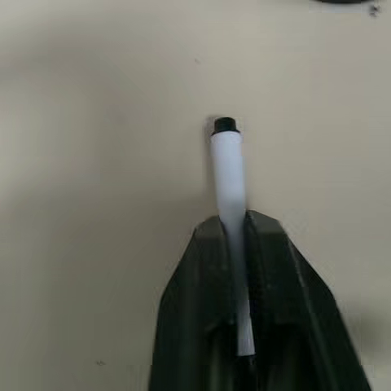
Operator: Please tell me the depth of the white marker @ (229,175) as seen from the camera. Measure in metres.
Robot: 0.097 m
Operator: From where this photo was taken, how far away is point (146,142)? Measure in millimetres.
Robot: 110 mm
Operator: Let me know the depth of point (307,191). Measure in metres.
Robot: 0.099 m
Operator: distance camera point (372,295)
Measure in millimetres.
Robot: 92 mm
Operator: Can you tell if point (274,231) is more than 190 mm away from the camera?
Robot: No
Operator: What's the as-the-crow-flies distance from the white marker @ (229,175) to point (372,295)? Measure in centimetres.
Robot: 5.5 cm
